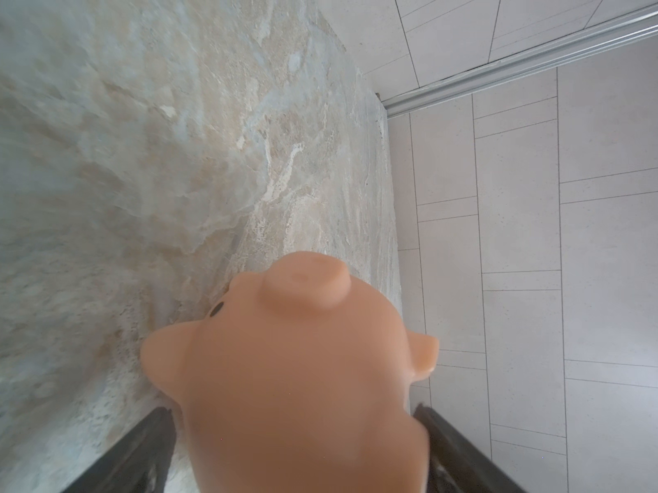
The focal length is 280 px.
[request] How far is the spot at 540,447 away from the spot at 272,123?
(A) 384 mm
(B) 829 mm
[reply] (B)
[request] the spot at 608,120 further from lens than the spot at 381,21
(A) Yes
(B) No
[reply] (A)
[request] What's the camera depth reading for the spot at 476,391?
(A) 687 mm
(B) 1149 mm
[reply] (A)
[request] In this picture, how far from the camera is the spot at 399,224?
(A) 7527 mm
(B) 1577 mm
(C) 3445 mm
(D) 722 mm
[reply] (D)
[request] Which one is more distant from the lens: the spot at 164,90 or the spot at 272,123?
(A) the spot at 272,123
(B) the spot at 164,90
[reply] (A)
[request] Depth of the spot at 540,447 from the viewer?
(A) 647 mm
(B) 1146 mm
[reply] (A)
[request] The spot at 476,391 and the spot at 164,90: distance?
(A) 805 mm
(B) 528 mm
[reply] (A)
